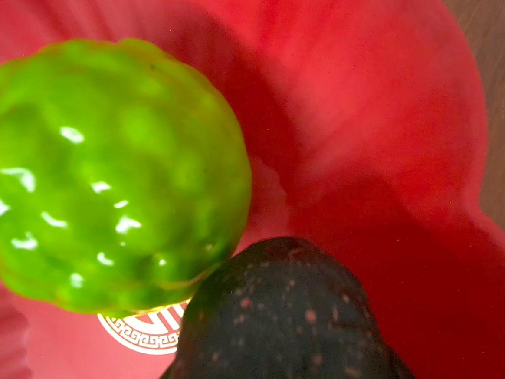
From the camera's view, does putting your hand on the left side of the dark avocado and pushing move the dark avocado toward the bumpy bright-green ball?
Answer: no
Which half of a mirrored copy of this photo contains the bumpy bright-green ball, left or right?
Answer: right
